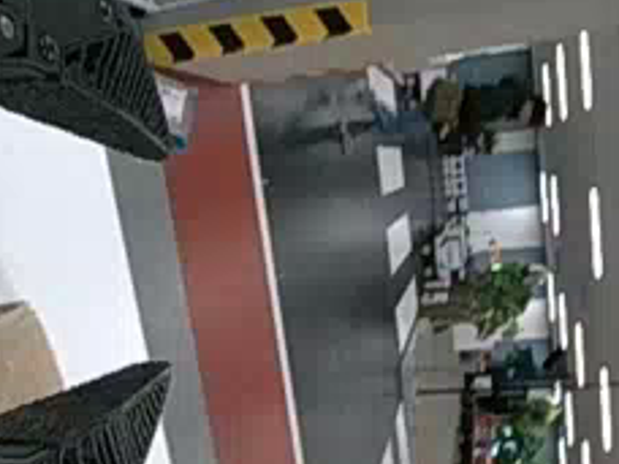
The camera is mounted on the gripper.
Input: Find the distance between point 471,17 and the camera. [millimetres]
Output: Approx. 1999 millimetres.
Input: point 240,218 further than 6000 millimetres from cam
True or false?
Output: False.
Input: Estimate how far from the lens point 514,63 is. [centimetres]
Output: Approx. 1401.0 centimetres.
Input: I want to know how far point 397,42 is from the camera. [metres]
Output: Approx. 2.270 metres.
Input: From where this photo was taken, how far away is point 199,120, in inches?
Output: Approx. 100.5 inches.
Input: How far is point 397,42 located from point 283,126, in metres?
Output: Approx. 1.425 metres.
